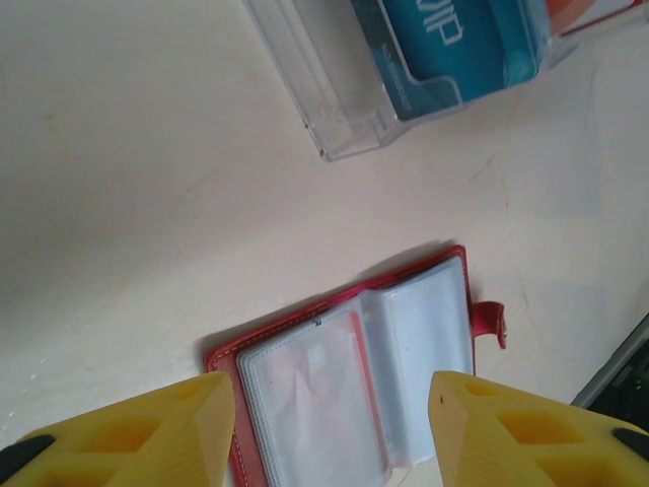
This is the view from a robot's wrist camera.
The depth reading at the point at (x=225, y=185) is 15.1 centimeters.
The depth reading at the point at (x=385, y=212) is 19.9 centimeters.
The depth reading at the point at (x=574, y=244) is 32.5 centimeters.
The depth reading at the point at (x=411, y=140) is 20.7 centimeters.
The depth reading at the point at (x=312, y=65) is 16.9 centimeters.
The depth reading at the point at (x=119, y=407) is 7.3 centimeters.
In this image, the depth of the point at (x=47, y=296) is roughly 12.0 centimeters.
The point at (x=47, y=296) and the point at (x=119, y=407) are 6.7 centimeters apart.
